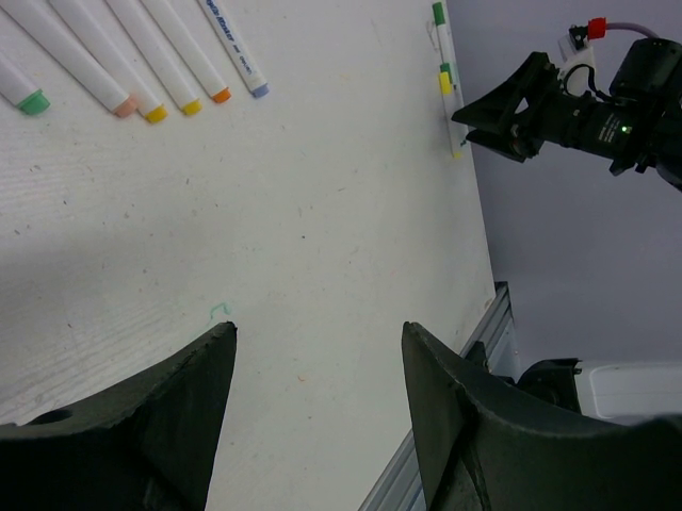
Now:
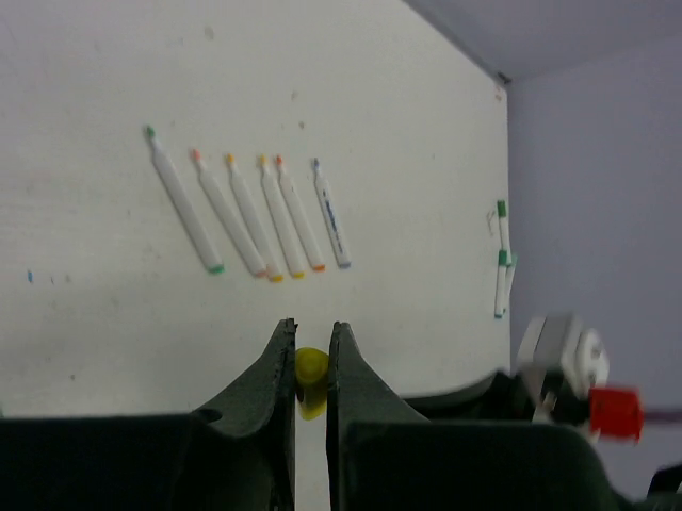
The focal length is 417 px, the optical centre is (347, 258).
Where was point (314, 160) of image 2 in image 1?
out of view
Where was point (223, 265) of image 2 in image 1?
[42, 97]
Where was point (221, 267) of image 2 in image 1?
[39, 100]
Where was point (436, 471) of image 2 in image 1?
on the gripper
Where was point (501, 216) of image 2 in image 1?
[438, 23]
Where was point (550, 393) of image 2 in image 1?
moved
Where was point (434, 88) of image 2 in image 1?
out of view
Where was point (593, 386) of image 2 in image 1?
moved
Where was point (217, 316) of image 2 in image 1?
[70, 185]
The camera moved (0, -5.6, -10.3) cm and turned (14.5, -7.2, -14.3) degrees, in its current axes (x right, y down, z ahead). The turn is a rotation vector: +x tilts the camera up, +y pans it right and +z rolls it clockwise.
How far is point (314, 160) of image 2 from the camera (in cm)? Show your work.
In image 1: out of view, so can't triangulate
Estimated depth ≈ 39.8 cm
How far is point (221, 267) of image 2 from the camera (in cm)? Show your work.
In image 1: (39, 100)
Lens distortion: small
Corrected for the turn = (39, 100) rotated by (-14.5, 7.2, 14.3) degrees = (160, 164)
Parallax in y = 164 - 267 = -103 px
Pixels from centre = 164 - 258 = -94 px
Depth = (focal length · move down - pixels from centre · move ahead) / parallax = (417 · (-5.6) - (-94) · (-10.3)) / (-103) = (-2335.2 - 968.2) / (-103) = -3303.4 / (-103) = 32.1 cm
